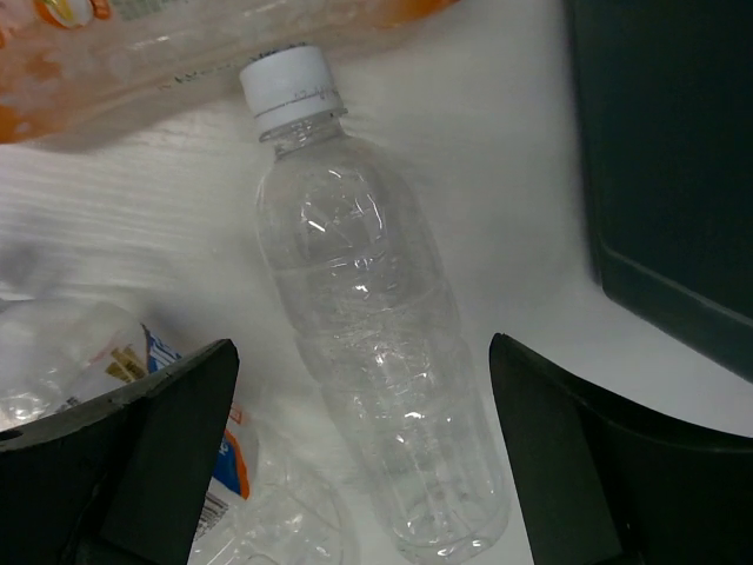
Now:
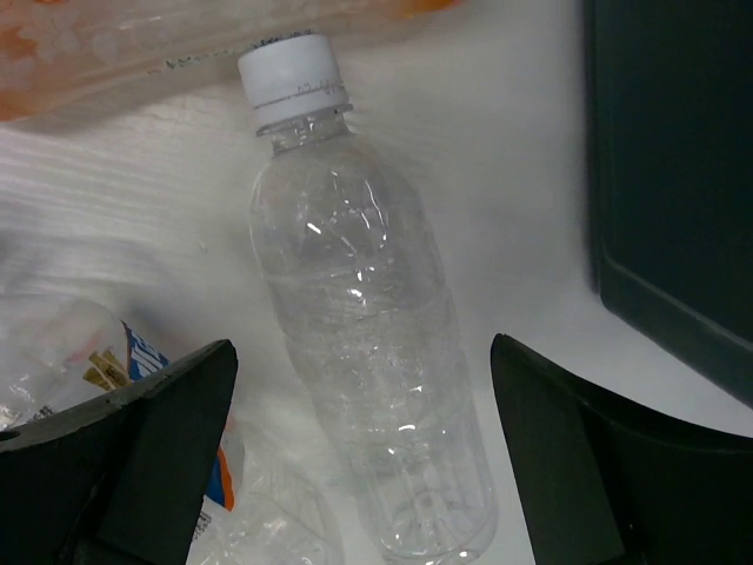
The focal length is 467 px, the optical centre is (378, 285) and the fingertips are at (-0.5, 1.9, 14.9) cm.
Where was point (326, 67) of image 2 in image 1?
[320, 75]
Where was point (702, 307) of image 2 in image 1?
[696, 285]
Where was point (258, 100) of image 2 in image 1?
[258, 108]
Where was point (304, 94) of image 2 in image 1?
[300, 100]
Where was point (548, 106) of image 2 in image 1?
[537, 108]
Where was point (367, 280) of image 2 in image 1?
[367, 270]
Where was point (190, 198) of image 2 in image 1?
[201, 205]
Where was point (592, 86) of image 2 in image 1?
[577, 86]
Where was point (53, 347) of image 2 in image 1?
[78, 345]
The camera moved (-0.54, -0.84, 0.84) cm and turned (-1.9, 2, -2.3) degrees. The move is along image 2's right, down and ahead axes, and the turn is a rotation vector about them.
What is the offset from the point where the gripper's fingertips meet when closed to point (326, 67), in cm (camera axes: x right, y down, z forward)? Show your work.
Match in image 1: (320, 75)
Lens distortion: small
With the camera's turn undone = (320, 75) rotated by (1.9, -2, 2.3) degrees = (311, 53)
Parallax in x = 311 - 326 = -15 px
Pixels from centre = 311 - 378 = -67 px
Depth = (focal length × move right - pixels from centre × move ahead) / parallax = (467 × (-0.54) - (-67) × 0.84) / (-15) = (-252.18 - (-56.28)) / (-15) = -195.9 / (-15) = 13.1 cm
Right of the camera = (x - centre x) × depth / focal length = (326 - 378) × 13.1 / 467 = -1.5 cm
Down from the camera = (y - centre y) × depth / focal length = (67 - 285) × 13.1 / 467 = -6.1 cm
Offset = (right, down, depth) - fingertips = (-1.5, -6.1, 13.1) - (-0.5, 1.9, 14.9) = (-1.0, -8.0, -1.8) cm
Is that point where the fingertips would close? no
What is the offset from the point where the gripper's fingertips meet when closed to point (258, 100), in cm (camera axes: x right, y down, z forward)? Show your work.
Match in image 1: (258, 108)
Lens distortion: small
With the camera's turn undone = (258, 108) rotated by (1.9, -2, 2.3) degrees = (246, 83)
Parallax in y = 83 - 100 = -17 px
Pixels from centre = 83 - 285 = -202 px
Depth = (focal length × move down - pixels from centre × move ahead) / parallax = (467 × (-0.84) - (-202) × 0.84) / (-17) = (-392.28 - (-169.68)) / (-17) = -222.6 / (-17) = 13.1 cm
Right of the camera = (x - centre x) × depth / focal length = (258 - 378) × 13.1 / 467 = -3.4 cm
Down from the camera = (y - centre y) × depth / focal length = (100 - 285) × 13.1 / 467 = -5.2 cm
Offset = (right, down, depth) - fingertips = (-3.4, -5.2, 13.1) - (-0.5, 1.9, 14.9) = (-2.9, -7.1, -1.8) cm
Is that point where the fingertips would close? no
